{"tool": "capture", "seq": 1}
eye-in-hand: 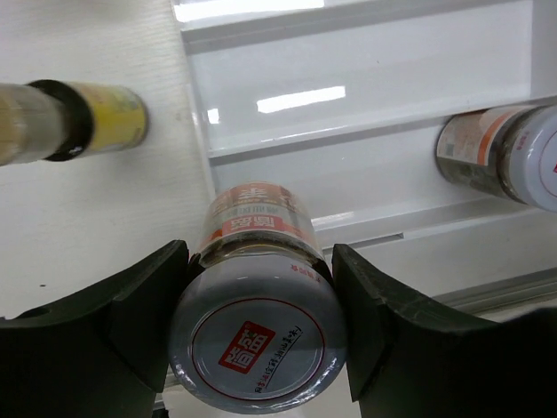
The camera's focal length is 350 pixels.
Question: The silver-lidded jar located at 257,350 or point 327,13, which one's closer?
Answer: the silver-lidded jar located at 257,350

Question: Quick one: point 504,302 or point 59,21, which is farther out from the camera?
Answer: point 504,302

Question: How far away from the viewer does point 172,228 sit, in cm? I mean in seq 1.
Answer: approx. 28.0cm

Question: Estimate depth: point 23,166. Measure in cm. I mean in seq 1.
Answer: approx. 25.3cm

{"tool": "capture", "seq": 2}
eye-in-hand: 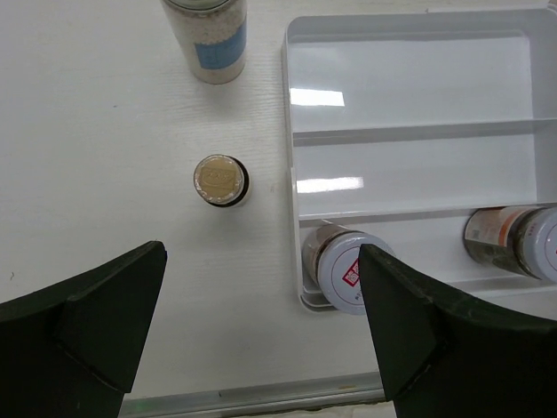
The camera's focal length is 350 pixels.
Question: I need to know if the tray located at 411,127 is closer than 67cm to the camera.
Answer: yep

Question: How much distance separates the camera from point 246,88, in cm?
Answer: approx. 34.5cm

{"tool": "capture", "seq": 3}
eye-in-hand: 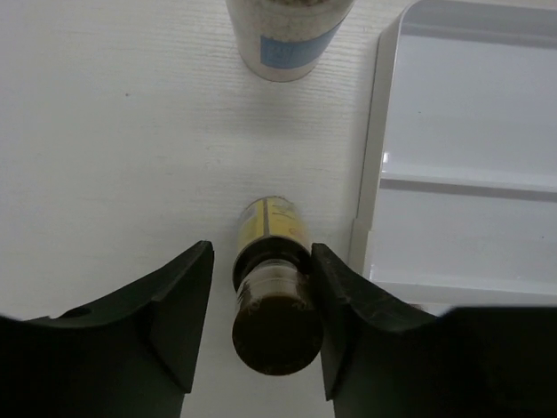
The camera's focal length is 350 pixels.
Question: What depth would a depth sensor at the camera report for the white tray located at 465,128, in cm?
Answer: approx. 24.2cm

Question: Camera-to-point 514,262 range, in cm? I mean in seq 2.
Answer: approx. 29.4cm

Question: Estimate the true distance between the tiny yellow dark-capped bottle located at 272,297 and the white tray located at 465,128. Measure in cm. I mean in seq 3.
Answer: approx. 20.8cm

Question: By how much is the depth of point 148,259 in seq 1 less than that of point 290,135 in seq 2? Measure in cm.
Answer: 20.9cm

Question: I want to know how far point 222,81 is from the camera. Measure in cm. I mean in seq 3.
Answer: approx. 23.4cm

